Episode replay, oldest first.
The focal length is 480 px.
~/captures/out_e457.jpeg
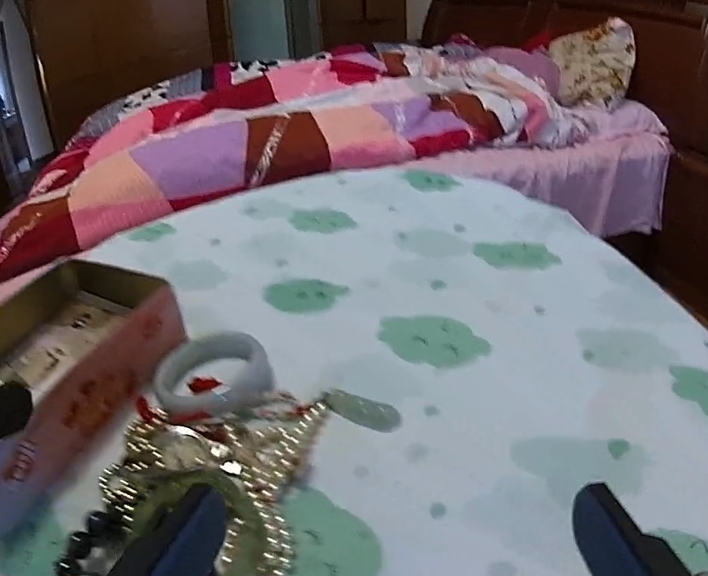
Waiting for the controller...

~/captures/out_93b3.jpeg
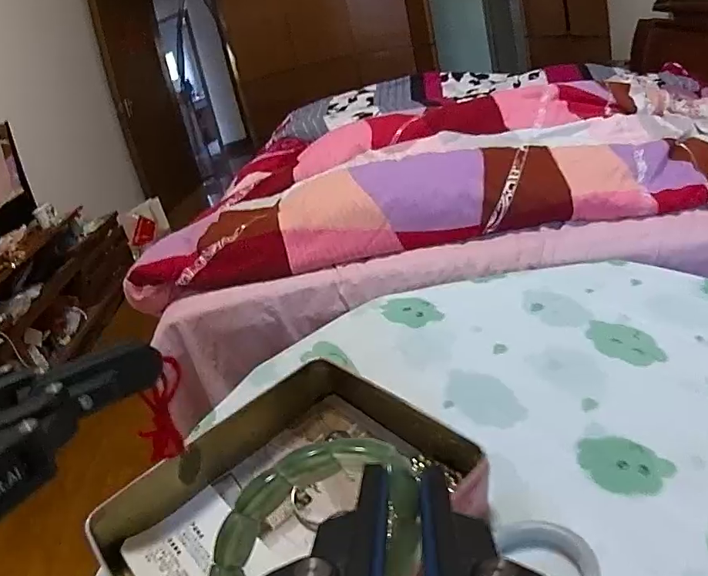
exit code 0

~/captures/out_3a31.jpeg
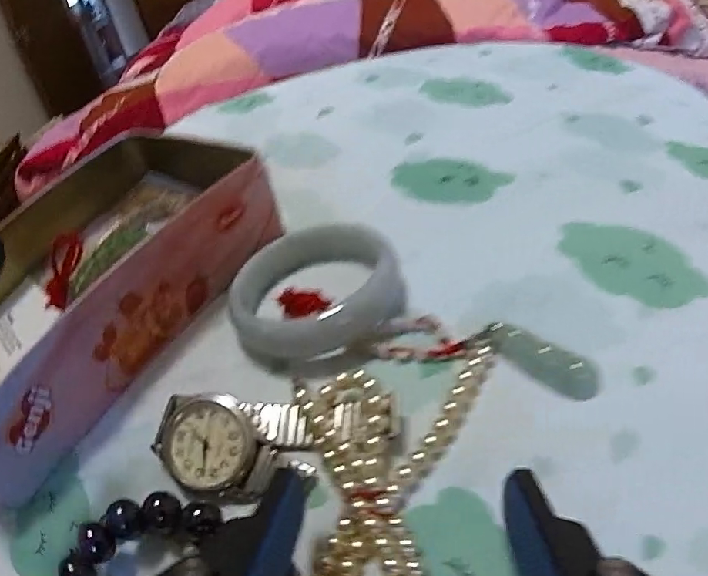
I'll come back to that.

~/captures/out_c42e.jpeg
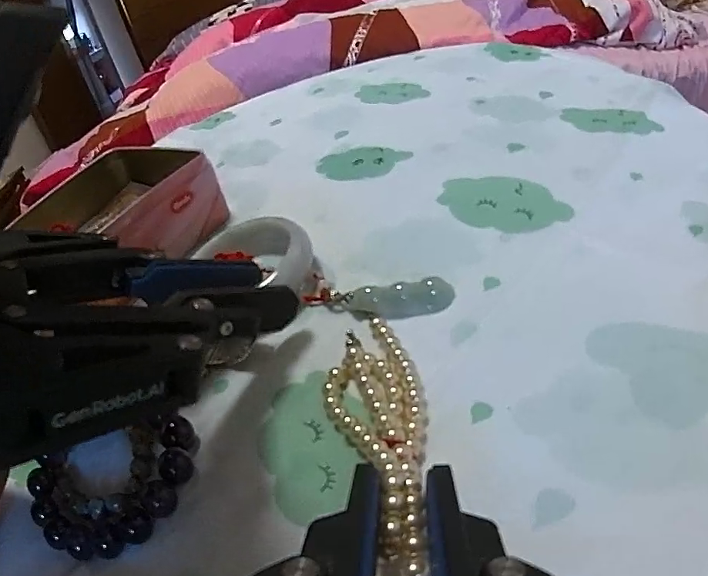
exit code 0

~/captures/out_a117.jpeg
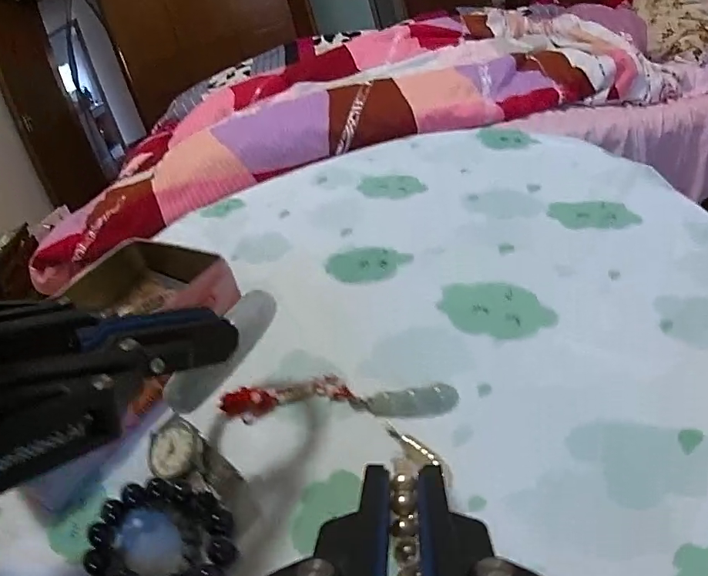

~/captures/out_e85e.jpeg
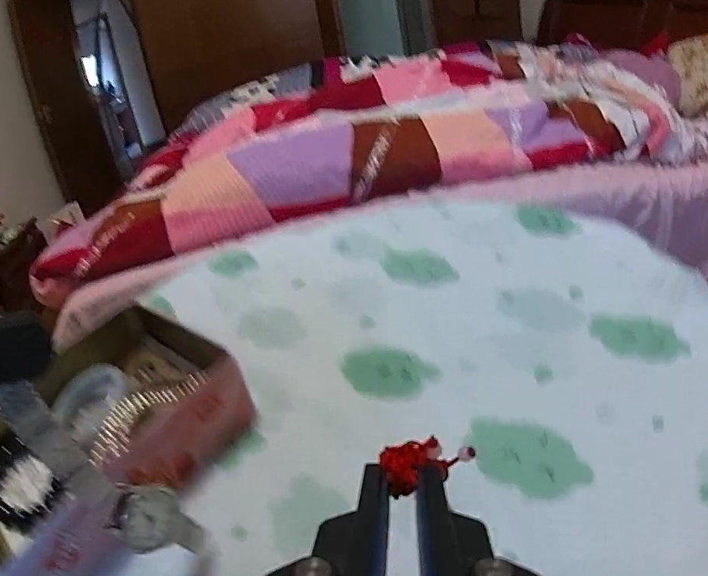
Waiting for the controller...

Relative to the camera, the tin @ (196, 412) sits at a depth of 10.0 in.
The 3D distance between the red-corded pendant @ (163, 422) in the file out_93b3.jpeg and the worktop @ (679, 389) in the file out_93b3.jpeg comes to 13.0 in.
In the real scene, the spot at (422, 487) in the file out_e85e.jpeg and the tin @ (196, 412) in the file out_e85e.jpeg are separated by 7.4 in, point to point.
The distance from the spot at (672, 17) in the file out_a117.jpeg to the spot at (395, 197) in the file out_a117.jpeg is 56.3 in.
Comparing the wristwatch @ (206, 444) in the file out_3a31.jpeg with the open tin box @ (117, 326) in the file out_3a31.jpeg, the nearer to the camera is the wristwatch.
